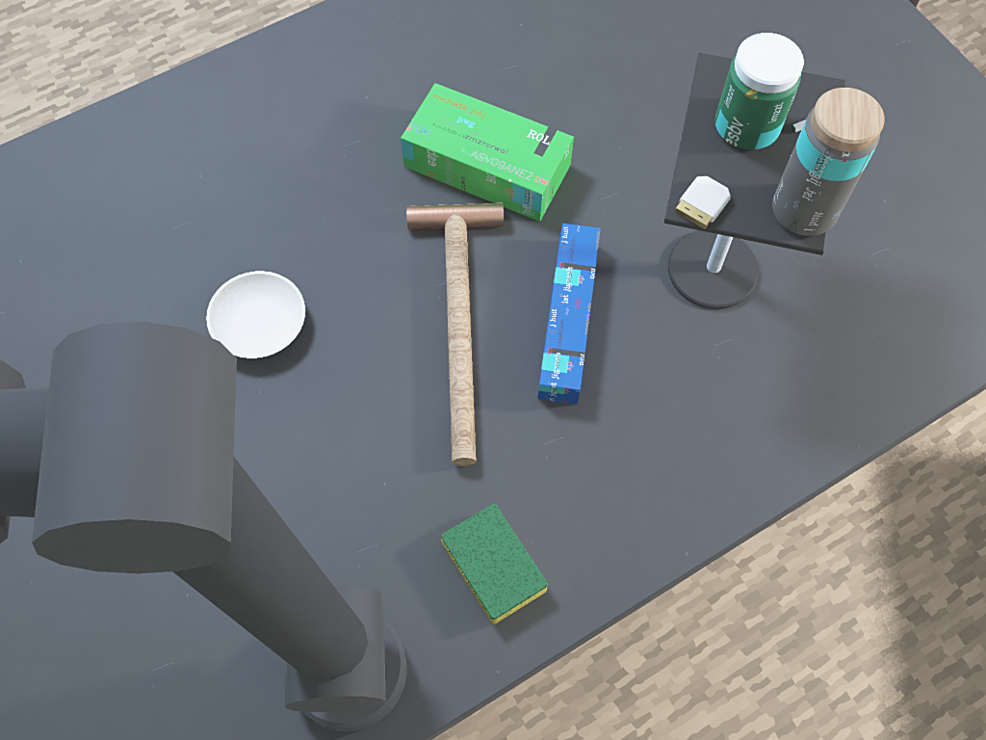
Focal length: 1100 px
### If I drew a straight line from point (446, 228) to point (547, 260), how long would it be, in millimeters? Leave out the unit.
121

### Find the distance between the sponge at (494, 563) and point (455, 356). (Unit: millimeters) Leave out the unit.
229

### distance from camera to point (446, 228), in millimeters? Leave out the unit.
1247

